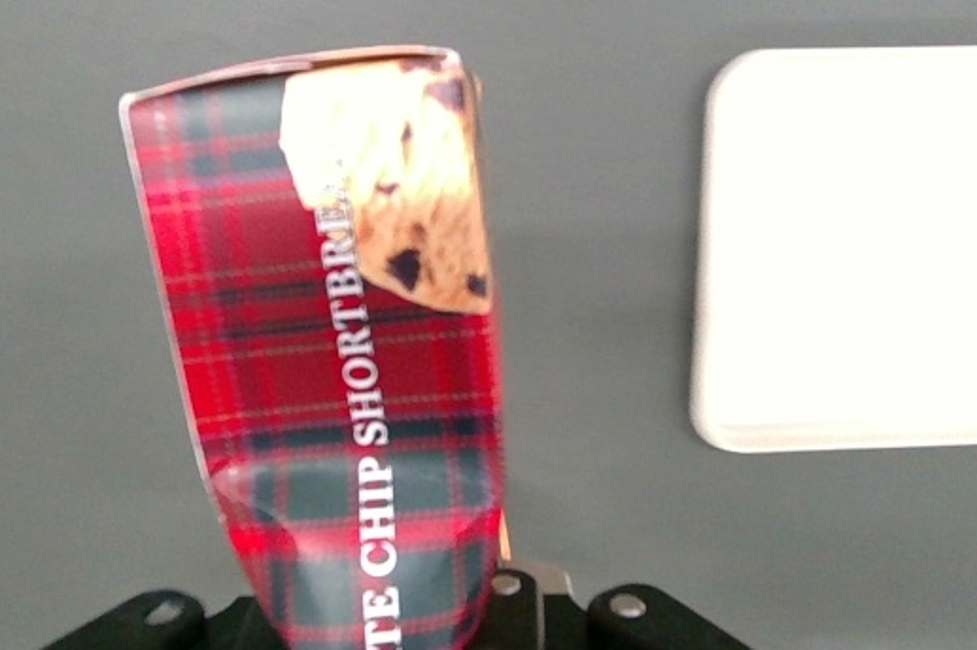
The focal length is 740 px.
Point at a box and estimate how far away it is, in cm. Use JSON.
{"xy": [339, 386], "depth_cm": 10.0}
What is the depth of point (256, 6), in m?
0.397
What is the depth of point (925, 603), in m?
0.503
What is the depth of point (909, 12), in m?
0.413
